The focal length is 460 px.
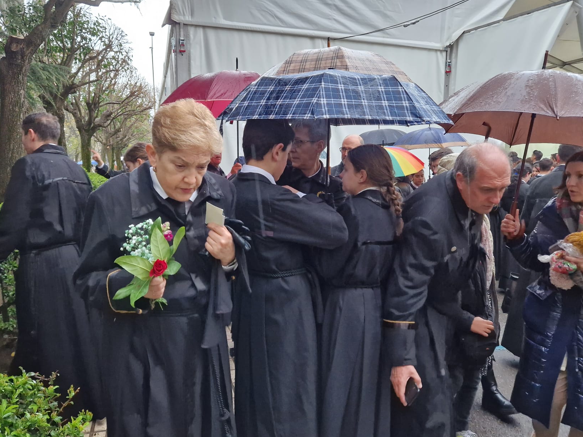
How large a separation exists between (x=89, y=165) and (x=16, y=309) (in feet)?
58.8

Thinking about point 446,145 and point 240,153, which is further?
point 240,153

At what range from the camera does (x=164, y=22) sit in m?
8.38

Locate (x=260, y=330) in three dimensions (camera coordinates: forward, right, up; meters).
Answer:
(2.27, -0.15, -0.55)

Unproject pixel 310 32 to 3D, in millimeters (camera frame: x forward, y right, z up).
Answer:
(8946, 362, 3604)

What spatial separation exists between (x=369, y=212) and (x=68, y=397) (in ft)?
5.05

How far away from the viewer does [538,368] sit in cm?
274

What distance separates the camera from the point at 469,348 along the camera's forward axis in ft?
8.62

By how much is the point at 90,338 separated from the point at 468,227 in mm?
2641

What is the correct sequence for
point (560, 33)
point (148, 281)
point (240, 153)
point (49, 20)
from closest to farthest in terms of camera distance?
point (148, 281)
point (49, 20)
point (240, 153)
point (560, 33)

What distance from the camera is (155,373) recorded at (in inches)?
74.6

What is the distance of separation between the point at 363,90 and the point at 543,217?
1.58m

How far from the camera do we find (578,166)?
2.64 metres

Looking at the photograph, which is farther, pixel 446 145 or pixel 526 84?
pixel 446 145

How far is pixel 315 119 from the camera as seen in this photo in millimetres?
2516

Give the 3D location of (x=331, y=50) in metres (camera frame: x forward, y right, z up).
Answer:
(2.54, 0.22, 0.92)

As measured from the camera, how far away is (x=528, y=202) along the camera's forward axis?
532 cm

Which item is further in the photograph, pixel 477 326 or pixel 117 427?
pixel 477 326

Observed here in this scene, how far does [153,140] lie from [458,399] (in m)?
2.70

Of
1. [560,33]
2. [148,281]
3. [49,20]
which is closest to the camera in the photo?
[148,281]

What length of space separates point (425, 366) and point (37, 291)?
2.54 metres

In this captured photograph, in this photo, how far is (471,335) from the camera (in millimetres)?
2633

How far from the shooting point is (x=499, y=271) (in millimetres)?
6737
